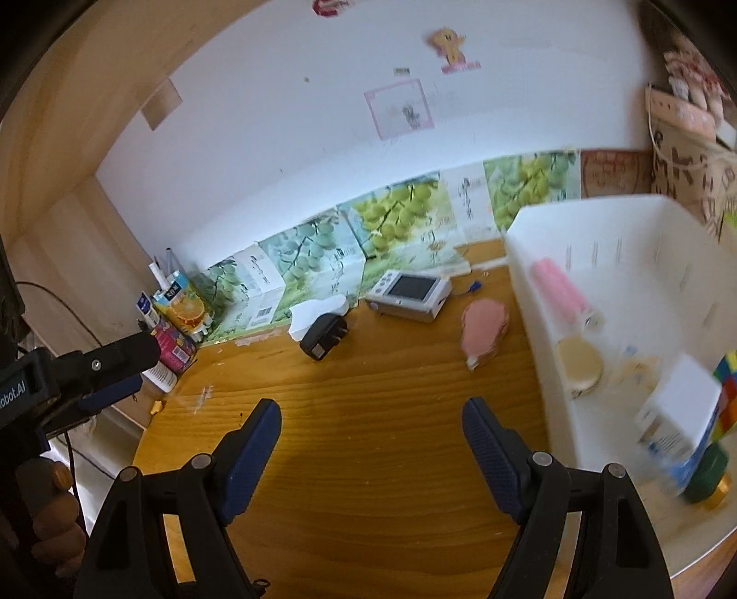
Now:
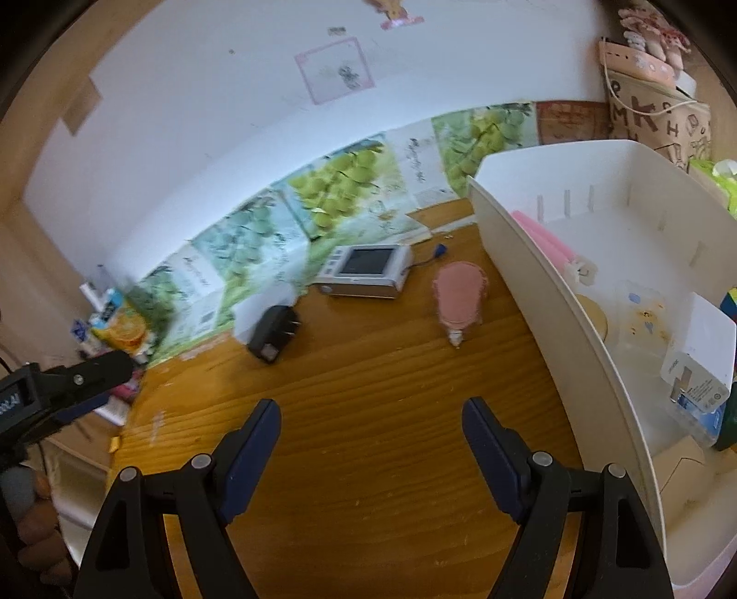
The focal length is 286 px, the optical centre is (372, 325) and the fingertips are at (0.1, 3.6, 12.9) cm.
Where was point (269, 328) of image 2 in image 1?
[320, 331]
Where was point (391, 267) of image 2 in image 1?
[430, 296]
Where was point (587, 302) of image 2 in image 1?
[584, 350]
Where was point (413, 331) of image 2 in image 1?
[440, 352]
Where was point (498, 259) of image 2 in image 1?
[519, 301]
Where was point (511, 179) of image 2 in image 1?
[543, 230]
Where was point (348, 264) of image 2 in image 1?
[394, 287]
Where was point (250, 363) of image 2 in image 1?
[299, 357]
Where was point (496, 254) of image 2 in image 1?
[519, 296]
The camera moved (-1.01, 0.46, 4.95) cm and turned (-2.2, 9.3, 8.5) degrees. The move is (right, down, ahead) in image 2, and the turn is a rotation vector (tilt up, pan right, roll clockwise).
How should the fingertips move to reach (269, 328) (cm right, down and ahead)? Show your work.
In image 1: (320, 331)
Lens distortion: small
With the camera's turn undone = (320, 331) rotated by (2.2, -9.3, -8.5) degrees = (271, 332)
Parallax in y = 332 - 328 = 4 px, too small to triangulate
Depth by eye ~ 26.9 cm
Right of the camera ~ -10.2 cm
Down from the camera ~ 0.3 cm
From the fingertips = (right, down, depth) - fingertips = (-10.2, 0.3, 26.9) - (0.1, 3.6, 12.9) = (-10.3, -3.3, 14.0) cm
Would closing now pinch that exact spot? no
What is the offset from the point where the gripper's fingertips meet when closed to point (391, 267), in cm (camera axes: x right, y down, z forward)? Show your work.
In image 1: (430, 296)
Lens distortion: small
With the camera's turn undone = (430, 296) rotated by (2.2, -9.3, -8.5) degrees = (378, 281)
Parallax in y = 281 - 267 = 14 px
Pixels from centre = 281 - 325 = -44 px
Depth = (focal length * move down - pixels from centre * move ahead) / parallax = (286 * 0.46 - (-44) * 4.95) / 14 = (131.56 - (-217.8)) / 14 = 349.36 / 14 = 25.0 cm
Right of the camera = (x - centre x) * depth / focal length = (391 - 372) * 25.0 / 286 = 1.7 cm
Down from the camera = (y - centre y) * depth / focal length = (267 - 325) * 25.0 / 286 = -5.1 cm
From the fingertips = (right, down, depth) - fingertips = (1.7, -5.1, 25.0) - (0.1, 3.6, 12.9) = (1.6, -8.7, 12.1) cm
Would closing now pinch that exact spot? no
